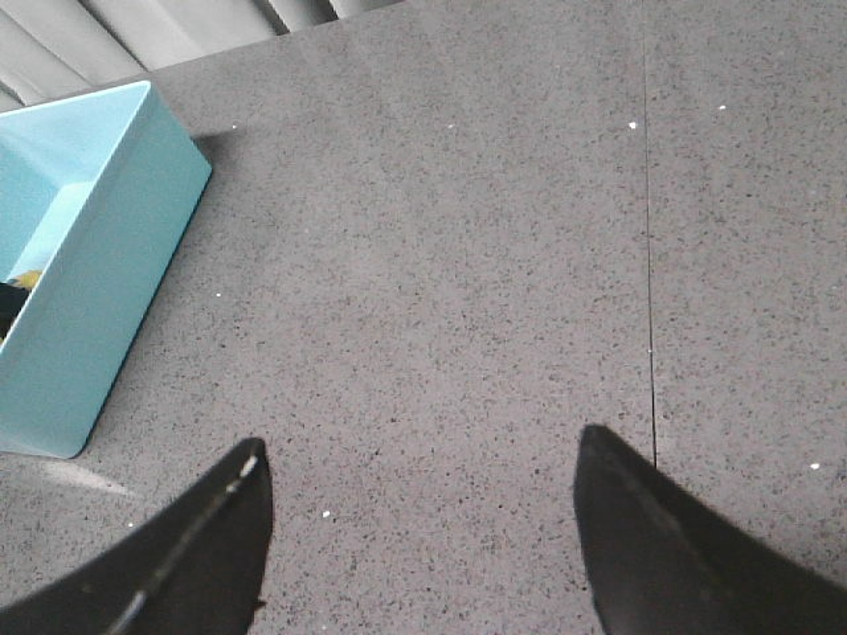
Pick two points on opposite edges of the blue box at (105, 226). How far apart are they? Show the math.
True span: about 27.7 cm
Opposite edges: (105, 90), (105, 397)
Span in pixels = 397 - 90 = 307 px
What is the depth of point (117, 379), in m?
0.539
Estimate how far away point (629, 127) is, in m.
0.471
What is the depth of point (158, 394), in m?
0.511
